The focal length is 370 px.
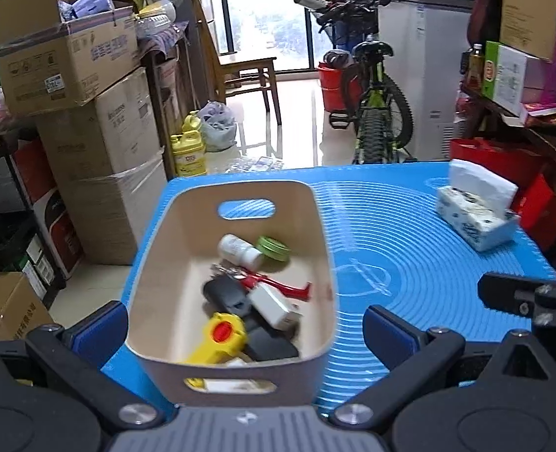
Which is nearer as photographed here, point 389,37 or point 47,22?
point 47,22

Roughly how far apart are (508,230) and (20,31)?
1.181m

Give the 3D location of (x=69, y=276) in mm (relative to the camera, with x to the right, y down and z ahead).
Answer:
(-771, 191, 1203)

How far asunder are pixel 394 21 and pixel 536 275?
1.639 meters

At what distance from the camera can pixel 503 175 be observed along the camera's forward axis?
1.143m

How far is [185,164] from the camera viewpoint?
5.474ft

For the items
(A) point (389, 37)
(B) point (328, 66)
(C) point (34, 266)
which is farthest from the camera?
(B) point (328, 66)

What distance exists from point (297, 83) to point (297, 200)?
2.830m

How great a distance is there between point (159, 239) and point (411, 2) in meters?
1.604

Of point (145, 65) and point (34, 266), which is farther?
point (145, 65)

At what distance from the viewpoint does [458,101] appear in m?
1.431

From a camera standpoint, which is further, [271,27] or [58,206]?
[271,27]

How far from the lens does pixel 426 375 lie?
0.073 m

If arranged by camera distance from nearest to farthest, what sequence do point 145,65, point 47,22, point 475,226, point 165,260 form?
point 165,260 → point 475,226 → point 47,22 → point 145,65

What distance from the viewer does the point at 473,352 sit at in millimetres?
87

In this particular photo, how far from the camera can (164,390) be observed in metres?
0.333

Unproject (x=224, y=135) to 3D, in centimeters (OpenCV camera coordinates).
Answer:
(-28.9, -49.0, 194.4)

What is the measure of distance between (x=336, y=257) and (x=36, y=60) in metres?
0.881

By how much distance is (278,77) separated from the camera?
313.8 cm

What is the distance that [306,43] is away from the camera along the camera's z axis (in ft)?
10.102

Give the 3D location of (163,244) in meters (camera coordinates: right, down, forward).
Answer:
(-0.146, 0.023, 0.452)

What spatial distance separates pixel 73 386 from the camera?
0.202 ft

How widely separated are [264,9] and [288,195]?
3015mm
